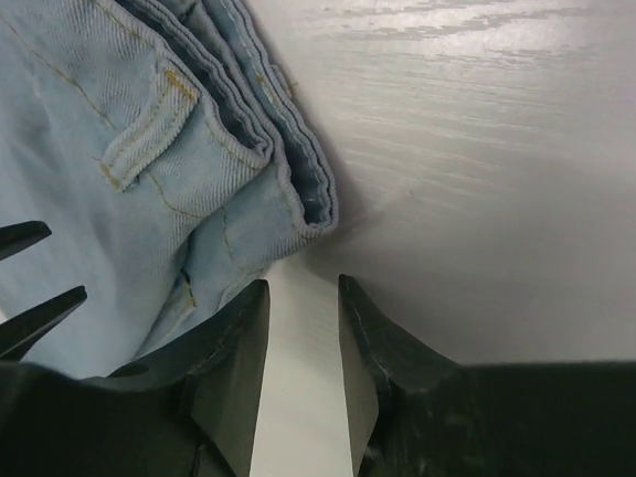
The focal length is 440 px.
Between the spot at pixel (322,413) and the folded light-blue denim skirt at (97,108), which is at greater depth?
spot at pixel (322,413)
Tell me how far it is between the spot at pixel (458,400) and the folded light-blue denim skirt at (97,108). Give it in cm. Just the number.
15
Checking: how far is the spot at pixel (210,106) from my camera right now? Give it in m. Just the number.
0.13
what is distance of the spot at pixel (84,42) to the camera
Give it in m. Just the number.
0.13
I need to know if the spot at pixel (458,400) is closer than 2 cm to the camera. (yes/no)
no
